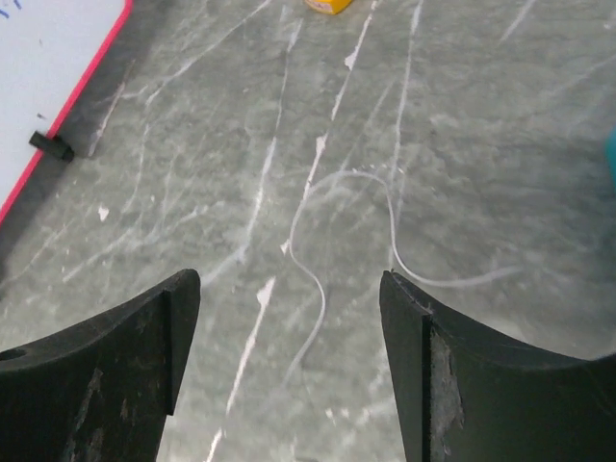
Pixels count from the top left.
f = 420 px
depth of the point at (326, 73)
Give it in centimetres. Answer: Roughly 33.4 centimetres
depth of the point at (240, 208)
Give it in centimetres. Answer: Roughly 32.9 centimetres
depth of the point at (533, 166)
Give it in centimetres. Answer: Roughly 26.9 centimetres
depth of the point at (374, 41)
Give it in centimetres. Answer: Roughly 32.8 centimetres
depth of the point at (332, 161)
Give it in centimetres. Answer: Roughly 31.4 centimetres
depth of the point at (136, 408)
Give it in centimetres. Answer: Roughly 9.3 centimetres
